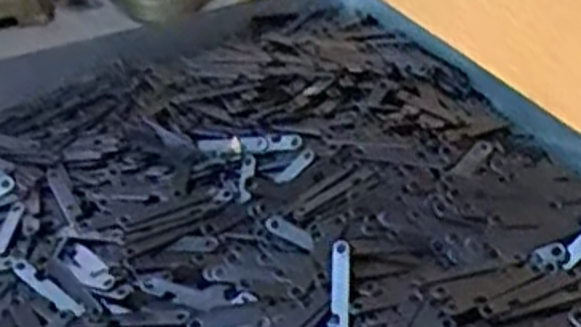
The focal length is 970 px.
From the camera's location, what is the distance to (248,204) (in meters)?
0.488

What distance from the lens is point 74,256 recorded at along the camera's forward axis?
19.16 inches

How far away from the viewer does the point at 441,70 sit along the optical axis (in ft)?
1.968

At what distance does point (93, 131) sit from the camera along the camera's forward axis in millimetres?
586

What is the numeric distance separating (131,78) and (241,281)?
221mm

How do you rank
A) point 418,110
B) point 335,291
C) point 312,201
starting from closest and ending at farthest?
1. point 335,291
2. point 312,201
3. point 418,110

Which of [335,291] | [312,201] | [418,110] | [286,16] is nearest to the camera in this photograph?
[335,291]

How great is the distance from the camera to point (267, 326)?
0.426 metres

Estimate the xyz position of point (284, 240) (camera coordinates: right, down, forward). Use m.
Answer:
(-0.003, 0.037, 0.463)

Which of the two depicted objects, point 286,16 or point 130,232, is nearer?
point 130,232

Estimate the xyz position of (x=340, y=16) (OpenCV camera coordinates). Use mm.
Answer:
(36, -102, 685)

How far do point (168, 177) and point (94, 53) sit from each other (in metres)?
0.167

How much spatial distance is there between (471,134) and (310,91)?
0.321 feet

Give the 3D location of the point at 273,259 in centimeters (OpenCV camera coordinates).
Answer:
(-0.8, 4.5, 45.9)

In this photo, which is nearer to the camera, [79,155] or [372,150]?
[372,150]

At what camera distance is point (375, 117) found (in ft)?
1.772

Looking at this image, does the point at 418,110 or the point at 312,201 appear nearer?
the point at 312,201

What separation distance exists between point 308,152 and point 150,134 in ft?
0.325

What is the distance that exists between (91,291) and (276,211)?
0.313 feet

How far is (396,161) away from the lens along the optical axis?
0.495 meters

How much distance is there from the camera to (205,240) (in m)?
0.477

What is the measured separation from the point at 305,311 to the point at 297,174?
9.1 cm

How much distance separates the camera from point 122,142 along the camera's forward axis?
0.563 metres
